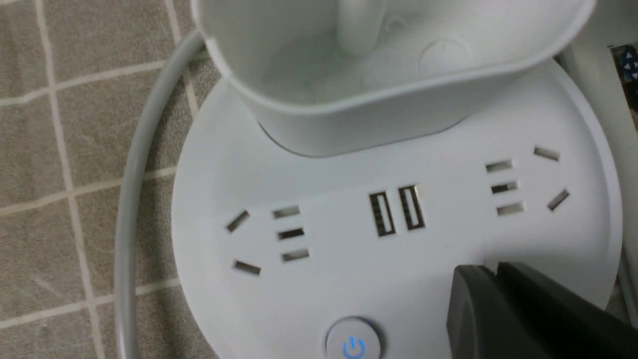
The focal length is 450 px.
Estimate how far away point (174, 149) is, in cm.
16.0
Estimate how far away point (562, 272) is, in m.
0.129
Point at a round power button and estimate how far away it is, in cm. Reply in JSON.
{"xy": [353, 343], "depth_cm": 12.5}
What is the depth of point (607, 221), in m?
0.132
